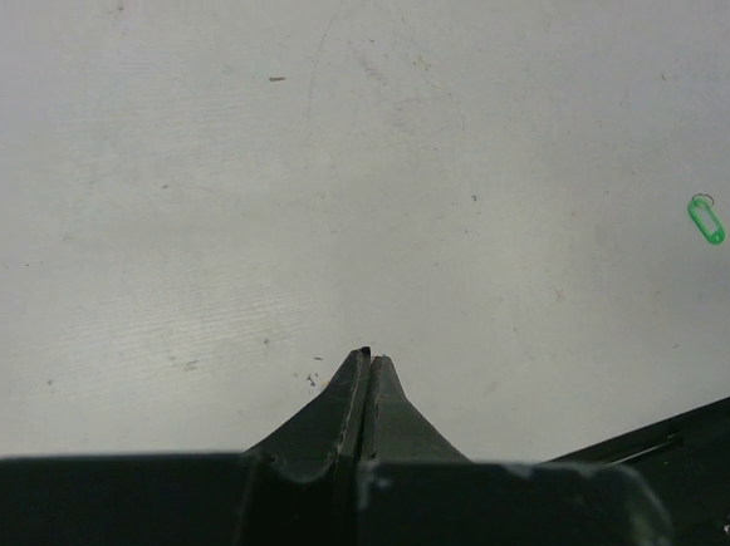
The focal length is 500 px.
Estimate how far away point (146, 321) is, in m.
0.34
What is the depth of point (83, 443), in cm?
31.6
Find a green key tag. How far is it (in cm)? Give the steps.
Position in the image: (706, 220)
Edge pixels: (696, 195), (715, 244)
Span in pixels = √((715 - 696)² + (244 - 195)²) = 53 px
Actual span ≈ 5.0 cm
Depth = focal length · actual span / span in pixels = 500 · 5.0 / 53 = 47.2 cm
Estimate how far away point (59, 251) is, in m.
0.33
